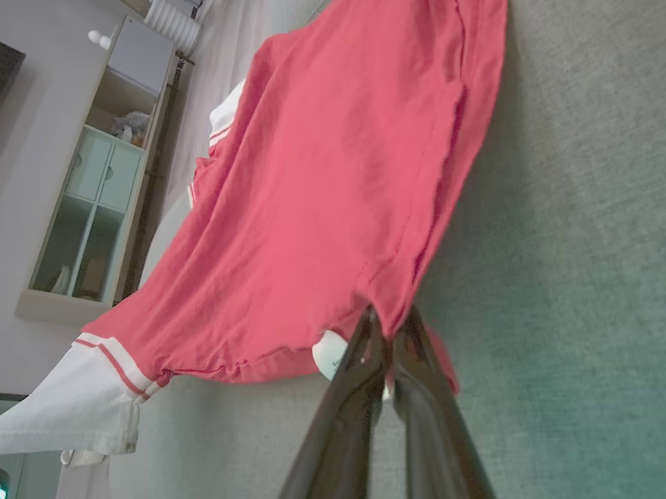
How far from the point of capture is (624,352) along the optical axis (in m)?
0.102

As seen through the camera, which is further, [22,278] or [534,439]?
[22,278]

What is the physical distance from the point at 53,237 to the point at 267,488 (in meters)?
2.349

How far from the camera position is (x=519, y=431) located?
12.1 cm

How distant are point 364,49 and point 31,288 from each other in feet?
7.269

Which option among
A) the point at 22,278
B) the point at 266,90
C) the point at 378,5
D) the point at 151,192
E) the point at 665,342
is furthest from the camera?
the point at 151,192

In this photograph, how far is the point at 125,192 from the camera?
2258 millimetres

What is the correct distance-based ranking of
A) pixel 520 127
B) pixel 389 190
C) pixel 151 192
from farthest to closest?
pixel 151 192
pixel 389 190
pixel 520 127

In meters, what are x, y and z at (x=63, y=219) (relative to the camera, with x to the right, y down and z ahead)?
(-1.419, -0.151, 2.165)

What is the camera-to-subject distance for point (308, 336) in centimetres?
19.0

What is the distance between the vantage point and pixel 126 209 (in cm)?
222.4

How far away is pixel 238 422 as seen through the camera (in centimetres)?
27.0

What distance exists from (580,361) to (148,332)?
295 mm

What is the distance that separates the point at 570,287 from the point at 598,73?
8.2 centimetres

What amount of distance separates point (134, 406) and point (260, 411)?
100 mm

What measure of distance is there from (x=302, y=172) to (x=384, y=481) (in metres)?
0.188

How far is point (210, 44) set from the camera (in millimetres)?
2778

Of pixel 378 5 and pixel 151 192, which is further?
pixel 151 192

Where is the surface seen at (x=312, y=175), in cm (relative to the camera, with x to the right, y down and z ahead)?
(-1.2, -4.6, 24.1)

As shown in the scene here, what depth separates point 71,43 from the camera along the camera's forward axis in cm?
276.6

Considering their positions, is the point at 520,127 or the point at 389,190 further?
the point at 389,190

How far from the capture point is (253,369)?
0.760ft

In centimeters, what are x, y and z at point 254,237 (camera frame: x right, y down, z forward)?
(-5.7, -0.8, 28.7)
